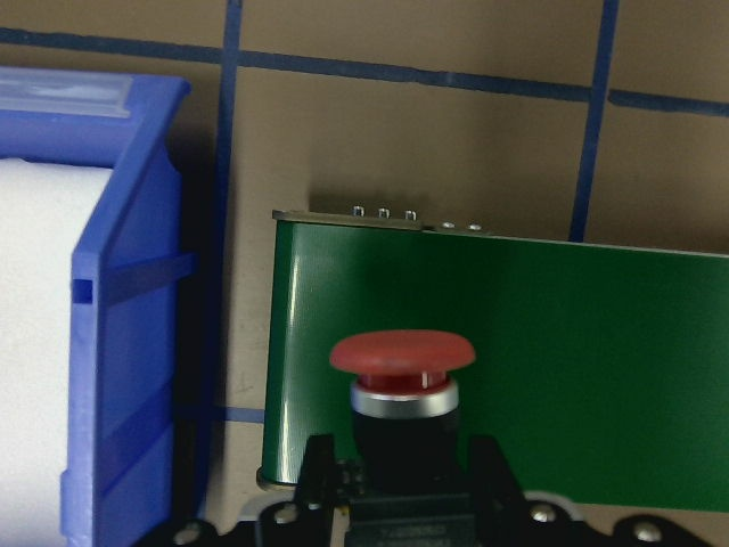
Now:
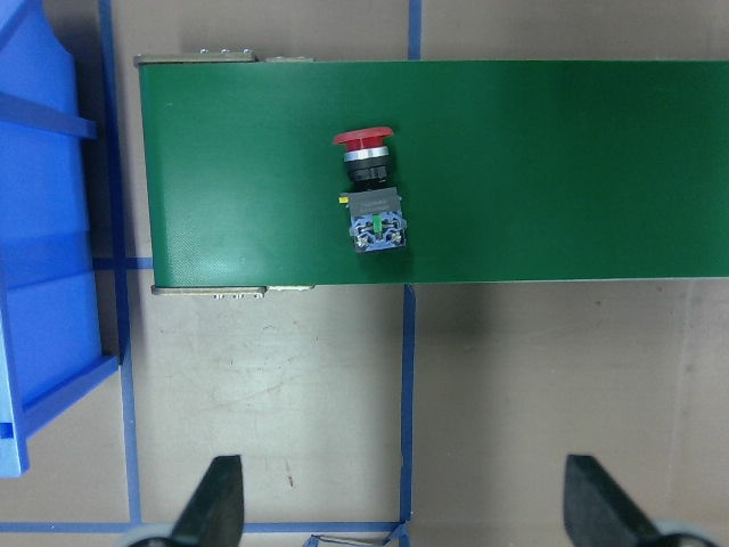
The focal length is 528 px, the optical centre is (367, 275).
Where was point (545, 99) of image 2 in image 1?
out of view
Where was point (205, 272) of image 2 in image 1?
hidden
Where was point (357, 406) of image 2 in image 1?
out of view
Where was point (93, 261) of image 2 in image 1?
[175, 406]
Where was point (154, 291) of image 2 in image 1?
[262, 484]
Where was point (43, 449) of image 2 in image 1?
out of view
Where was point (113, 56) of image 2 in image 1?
[227, 177]
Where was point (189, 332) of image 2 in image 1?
hidden
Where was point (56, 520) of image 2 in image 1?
out of view
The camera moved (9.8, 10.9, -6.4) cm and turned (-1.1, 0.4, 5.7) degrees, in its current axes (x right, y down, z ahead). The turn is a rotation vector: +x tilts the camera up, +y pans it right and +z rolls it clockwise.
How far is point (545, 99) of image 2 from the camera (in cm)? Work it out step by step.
Match in image 1: out of view, so can't triangulate
Depth by eye ≈ 35.8 cm
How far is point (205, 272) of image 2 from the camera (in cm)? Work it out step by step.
Match in image 1: hidden, so can't triangulate
Depth by eye ≈ 36.9 cm
